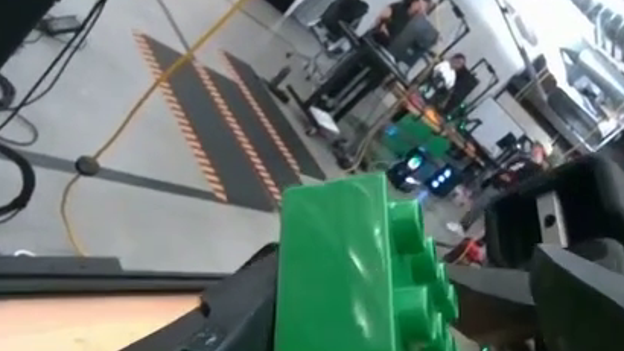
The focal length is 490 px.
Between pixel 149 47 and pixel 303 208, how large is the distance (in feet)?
11.031

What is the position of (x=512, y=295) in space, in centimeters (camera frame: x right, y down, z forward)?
(5.8, 3.5, 13.6)

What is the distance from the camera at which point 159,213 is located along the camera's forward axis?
2.093 metres

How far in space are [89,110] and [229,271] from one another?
0.923 m

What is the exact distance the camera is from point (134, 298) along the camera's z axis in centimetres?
55.1

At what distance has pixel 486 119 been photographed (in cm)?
482.7

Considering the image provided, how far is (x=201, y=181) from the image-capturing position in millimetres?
2530

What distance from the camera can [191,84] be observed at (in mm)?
3272

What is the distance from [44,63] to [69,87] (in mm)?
132

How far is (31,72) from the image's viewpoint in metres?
2.140

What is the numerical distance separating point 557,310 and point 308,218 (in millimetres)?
50

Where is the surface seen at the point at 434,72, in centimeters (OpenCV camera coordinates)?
(121.3, -101.8, 477.0)

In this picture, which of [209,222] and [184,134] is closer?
[209,222]

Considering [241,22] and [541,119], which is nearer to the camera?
[541,119]

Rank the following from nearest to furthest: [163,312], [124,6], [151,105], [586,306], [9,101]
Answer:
1. [586,306]
2. [163,312]
3. [9,101]
4. [151,105]
5. [124,6]

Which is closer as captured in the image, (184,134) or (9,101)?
(9,101)

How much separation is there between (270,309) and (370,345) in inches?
0.69

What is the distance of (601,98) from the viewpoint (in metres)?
4.434

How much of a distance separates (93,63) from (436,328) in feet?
9.098

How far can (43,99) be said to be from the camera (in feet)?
6.869

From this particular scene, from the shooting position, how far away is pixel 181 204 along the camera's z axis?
2255 mm

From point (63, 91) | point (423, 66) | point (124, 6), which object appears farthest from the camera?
point (423, 66)

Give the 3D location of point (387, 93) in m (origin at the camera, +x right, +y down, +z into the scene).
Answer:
(0.761, -0.817, 4.887)
